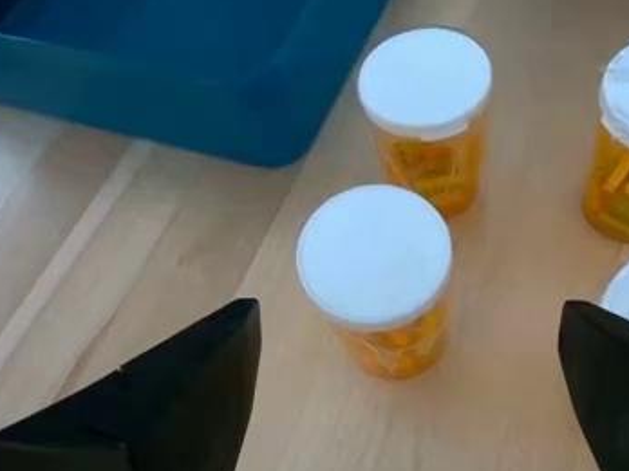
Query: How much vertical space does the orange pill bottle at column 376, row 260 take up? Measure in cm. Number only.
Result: 6.8
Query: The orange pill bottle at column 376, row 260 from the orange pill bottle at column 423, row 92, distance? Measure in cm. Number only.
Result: 6.5
